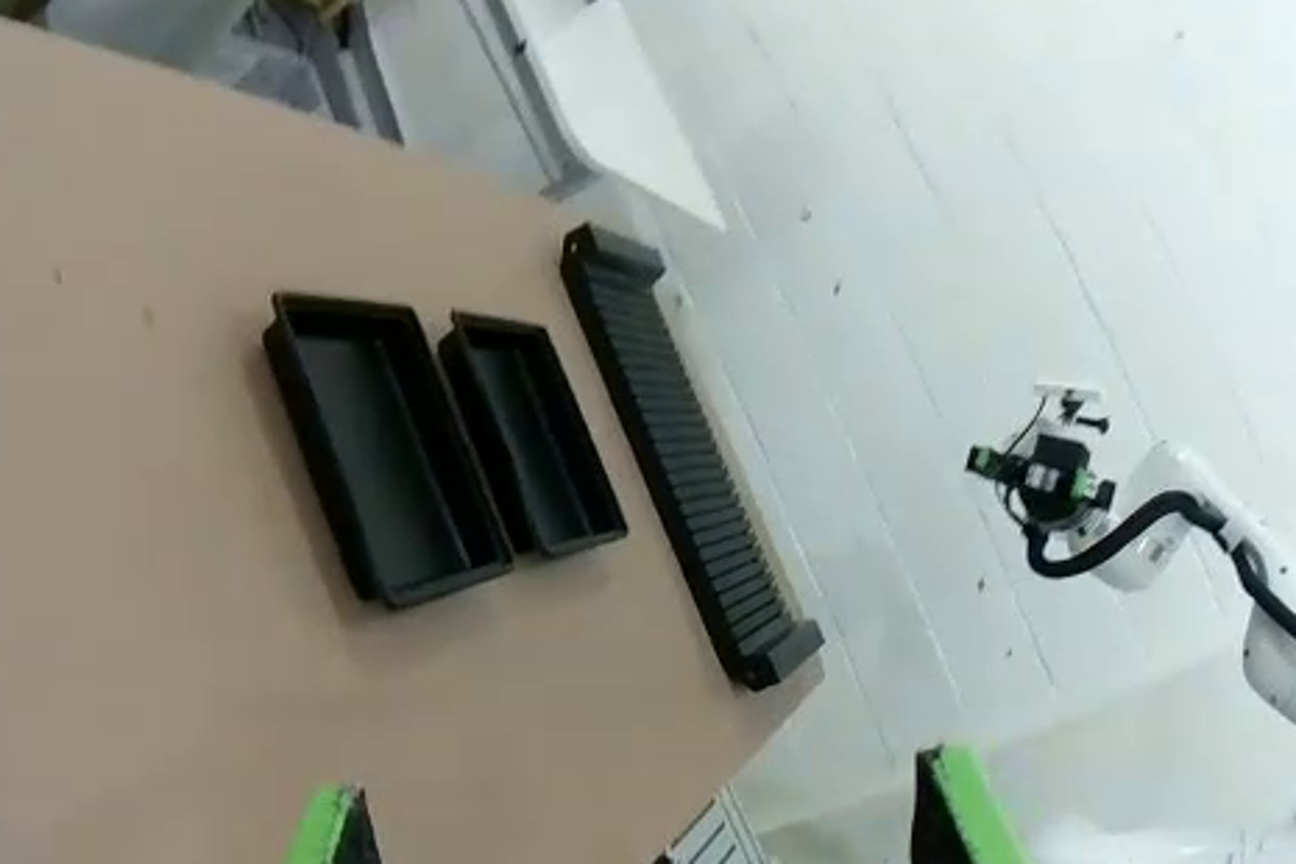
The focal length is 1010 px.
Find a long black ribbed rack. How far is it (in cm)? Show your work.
Position in the image: (611, 274)
Edges: (591, 227), (782, 675)
Size in pixels = √((782 - 591)² + (675 - 227)²) = 487 px
Actual size ≈ 46.9 cm
Depth = focal length · actual size / size in pixels = 1010 · 46.9 / 487 = 97.3 cm
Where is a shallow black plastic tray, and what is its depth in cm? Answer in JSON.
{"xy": [388, 455], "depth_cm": 60.8}
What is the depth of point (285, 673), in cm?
46.4
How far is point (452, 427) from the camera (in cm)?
64.0
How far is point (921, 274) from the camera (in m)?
2.032
